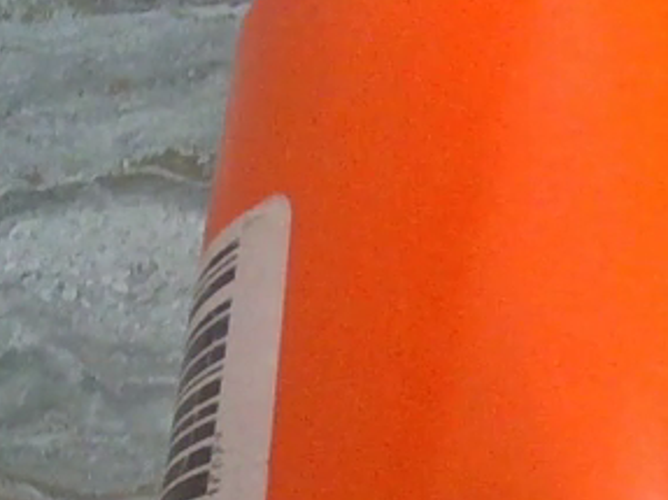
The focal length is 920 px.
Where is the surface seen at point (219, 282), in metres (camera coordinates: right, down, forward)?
(-0.008, 0.003, 0.069)

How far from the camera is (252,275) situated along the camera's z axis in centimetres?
6.6

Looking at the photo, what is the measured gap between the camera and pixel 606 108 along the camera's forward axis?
0.063m

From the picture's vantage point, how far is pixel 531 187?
0.197 ft

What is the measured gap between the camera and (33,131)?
29.8 centimetres

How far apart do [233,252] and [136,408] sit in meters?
0.174

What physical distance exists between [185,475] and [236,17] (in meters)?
0.301

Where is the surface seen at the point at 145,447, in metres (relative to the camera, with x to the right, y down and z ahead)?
(-0.045, 0.048, 0.225)

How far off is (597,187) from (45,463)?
0.190 meters

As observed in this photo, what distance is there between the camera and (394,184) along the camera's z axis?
2.45 inches

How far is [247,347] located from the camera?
0.063 metres

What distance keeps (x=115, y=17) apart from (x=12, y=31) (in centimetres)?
3.4

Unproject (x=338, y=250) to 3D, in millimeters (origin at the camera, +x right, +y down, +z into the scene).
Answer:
(0, 0, 62)

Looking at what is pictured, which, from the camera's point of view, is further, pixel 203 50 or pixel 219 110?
pixel 203 50

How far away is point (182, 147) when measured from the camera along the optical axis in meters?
0.298

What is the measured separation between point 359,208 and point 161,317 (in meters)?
0.196

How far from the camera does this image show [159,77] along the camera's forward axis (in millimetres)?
320

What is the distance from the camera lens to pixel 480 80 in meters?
0.064

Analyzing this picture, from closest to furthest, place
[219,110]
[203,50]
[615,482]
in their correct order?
[615,482], [219,110], [203,50]

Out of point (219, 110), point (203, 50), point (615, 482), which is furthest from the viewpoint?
point (203, 50)

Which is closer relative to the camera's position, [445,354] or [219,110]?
[445,354]

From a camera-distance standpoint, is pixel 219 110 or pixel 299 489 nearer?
pixel 299 489

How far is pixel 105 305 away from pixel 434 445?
0.211 meters
